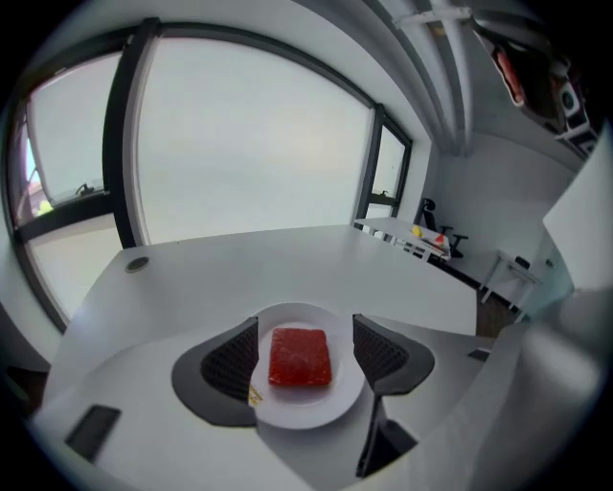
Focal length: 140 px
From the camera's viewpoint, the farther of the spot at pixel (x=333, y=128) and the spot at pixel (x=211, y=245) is the spot at pixel (x=333, y=128).
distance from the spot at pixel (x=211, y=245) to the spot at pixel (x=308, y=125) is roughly 90 cm
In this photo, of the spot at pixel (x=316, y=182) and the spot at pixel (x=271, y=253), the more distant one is the spot at pixel (x=316, y=182).
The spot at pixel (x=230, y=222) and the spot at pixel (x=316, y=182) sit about 63 cm from each other.
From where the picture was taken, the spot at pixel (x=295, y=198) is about 93 cm away.
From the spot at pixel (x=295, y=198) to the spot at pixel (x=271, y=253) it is 60 cm.
